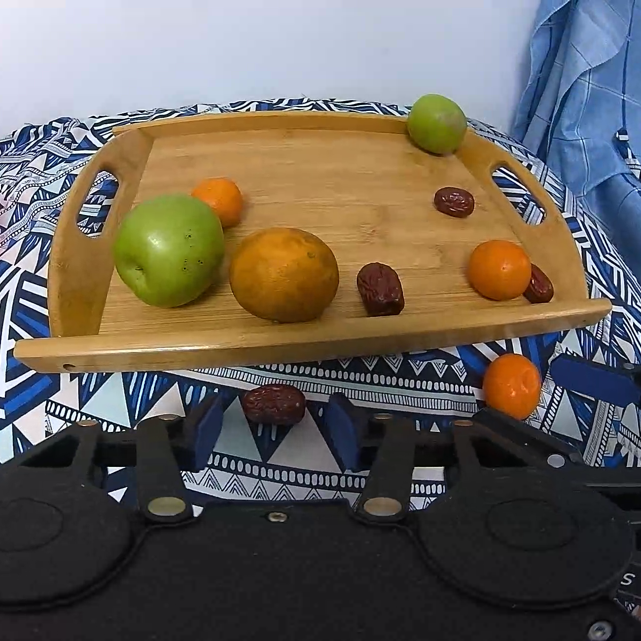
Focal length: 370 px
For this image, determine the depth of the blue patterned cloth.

Roughly 21.1 centimeters.

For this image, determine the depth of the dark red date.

Roughly 16.0 centimeters.

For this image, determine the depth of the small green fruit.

Roughly 27.9 centimeters.

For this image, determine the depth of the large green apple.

Roughly 15.8 centimeters.

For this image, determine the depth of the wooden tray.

Roughly 16.2 centimeters.

